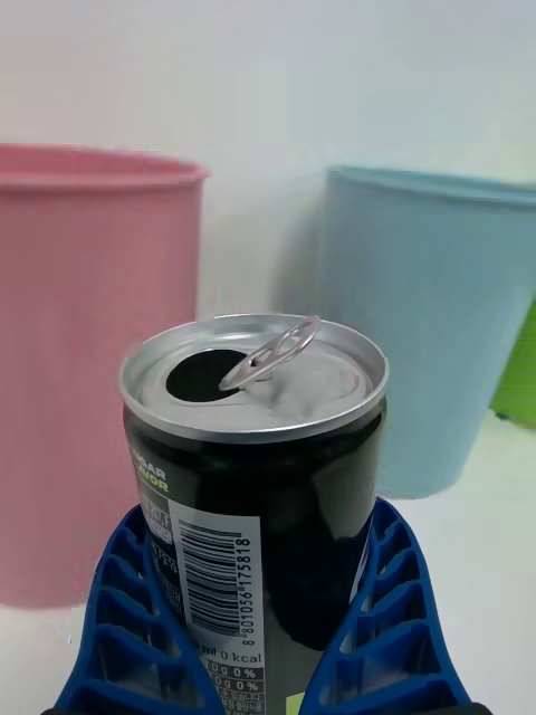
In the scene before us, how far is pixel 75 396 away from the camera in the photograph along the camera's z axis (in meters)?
0.181

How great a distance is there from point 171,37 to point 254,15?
60 millimetres

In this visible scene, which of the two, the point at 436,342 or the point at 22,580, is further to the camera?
the point at 436,342

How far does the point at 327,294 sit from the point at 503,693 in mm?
242

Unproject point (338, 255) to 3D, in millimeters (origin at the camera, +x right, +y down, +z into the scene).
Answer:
(47, -68, 285)

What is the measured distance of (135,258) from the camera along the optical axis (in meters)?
0.169

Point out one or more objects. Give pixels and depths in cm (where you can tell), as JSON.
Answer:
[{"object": "blue bin", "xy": [436, 325], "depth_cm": 26.7}, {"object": "pink bin", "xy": [91, 369], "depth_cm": 17.9}, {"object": "can", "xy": [254, 502]}]

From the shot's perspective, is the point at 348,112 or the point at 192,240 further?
the point at 348,112

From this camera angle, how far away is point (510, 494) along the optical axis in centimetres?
35.2

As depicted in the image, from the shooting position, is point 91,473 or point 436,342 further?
point 436,342

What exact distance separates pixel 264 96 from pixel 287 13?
53mm

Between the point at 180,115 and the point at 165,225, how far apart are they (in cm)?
18.3

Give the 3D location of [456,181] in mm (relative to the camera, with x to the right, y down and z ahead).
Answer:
(157, -148, 362)

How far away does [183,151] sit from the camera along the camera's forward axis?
1.060 feet

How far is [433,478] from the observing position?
334 millimetres

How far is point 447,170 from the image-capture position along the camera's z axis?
15.78 inches

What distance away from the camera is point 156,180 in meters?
0.164

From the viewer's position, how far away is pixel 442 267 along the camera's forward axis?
0.819ft
